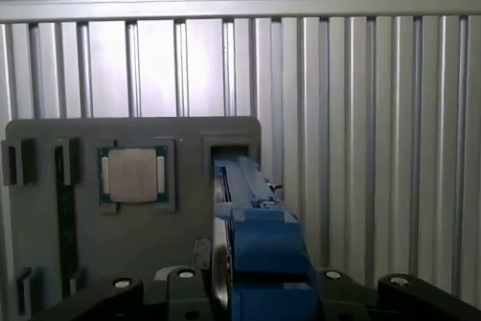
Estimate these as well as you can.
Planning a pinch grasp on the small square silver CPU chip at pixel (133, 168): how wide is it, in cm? 3.7 centimeters
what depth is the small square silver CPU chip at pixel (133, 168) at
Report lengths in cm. 29.5 centimeters
